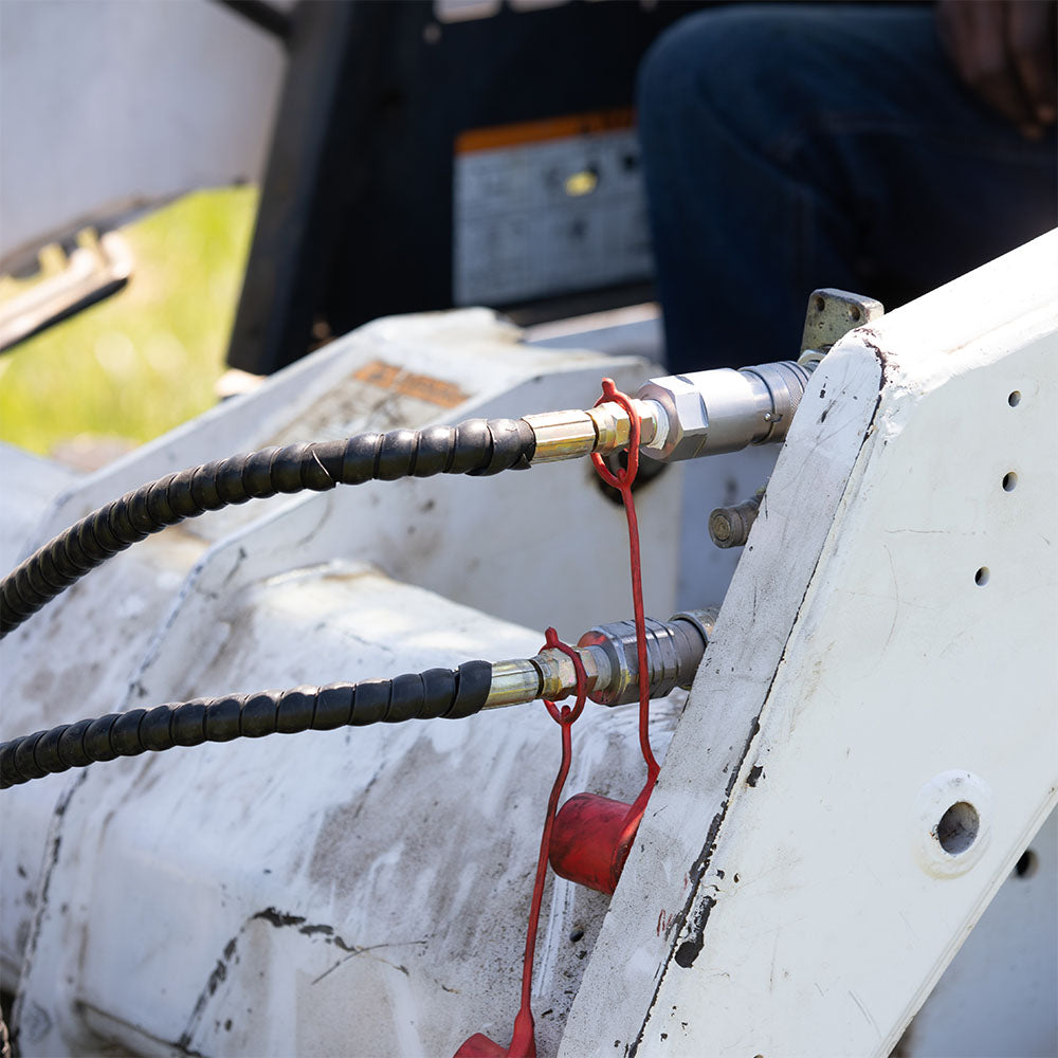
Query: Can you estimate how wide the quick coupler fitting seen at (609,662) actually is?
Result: Close to 1.5 inches.
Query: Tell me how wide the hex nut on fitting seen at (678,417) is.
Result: I'd put it at 1.5 inches.
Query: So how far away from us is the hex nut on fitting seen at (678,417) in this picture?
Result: 40.4 inches, roughly.
